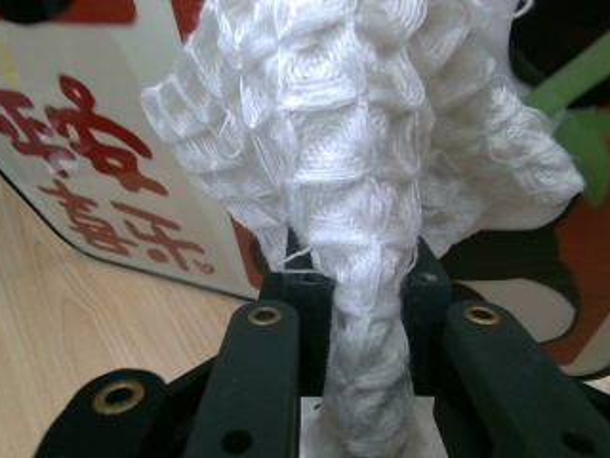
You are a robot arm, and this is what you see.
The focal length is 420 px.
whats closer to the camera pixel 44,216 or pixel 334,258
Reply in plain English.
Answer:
Going with pixel 334,258.
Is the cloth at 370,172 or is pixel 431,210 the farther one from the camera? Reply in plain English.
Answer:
Pixel 431,210, I'd say.
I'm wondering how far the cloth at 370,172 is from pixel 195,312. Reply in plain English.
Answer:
I'd say 19.2 centimetres.
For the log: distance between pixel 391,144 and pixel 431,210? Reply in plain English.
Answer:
3.0 centimetres or so.
